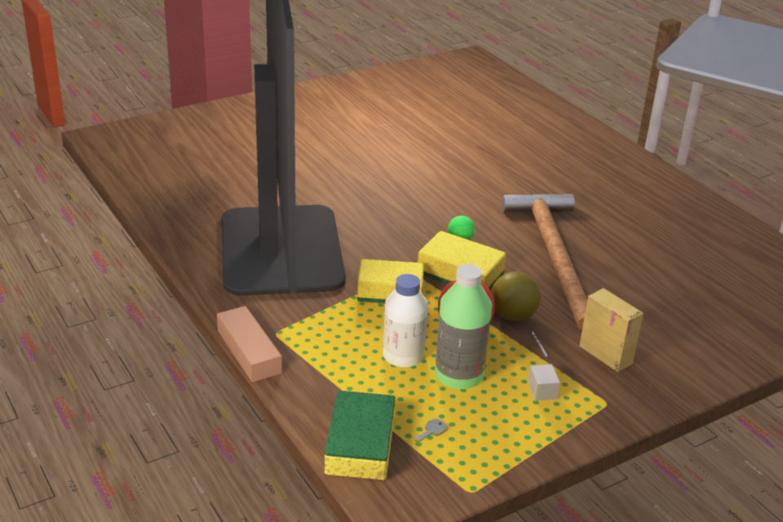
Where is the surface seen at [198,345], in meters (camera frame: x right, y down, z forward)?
(-0.429, 0.188, 2.417)

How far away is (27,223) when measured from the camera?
280.4cm

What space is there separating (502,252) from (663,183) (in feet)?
1.339

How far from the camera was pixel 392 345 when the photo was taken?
1359mm

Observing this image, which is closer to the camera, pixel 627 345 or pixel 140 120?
pixel 627 345

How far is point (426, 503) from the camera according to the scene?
3.876 ft

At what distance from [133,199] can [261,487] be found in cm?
67.0

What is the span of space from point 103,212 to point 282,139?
1.683 metres

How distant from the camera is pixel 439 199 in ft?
5.651

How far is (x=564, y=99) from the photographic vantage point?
80.63 inches

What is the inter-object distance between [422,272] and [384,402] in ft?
0.905

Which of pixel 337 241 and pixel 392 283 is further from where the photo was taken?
pixel 337 241

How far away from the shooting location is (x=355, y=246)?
5.245 feet

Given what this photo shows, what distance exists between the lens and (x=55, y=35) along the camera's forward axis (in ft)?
12.534

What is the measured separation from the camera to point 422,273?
4.888ft

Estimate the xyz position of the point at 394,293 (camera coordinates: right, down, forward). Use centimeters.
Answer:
(0.4, 4.0, 133.9)

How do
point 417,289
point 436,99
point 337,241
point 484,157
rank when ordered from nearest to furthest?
point 417,289, point 337,241, point 484,157, point 436,99
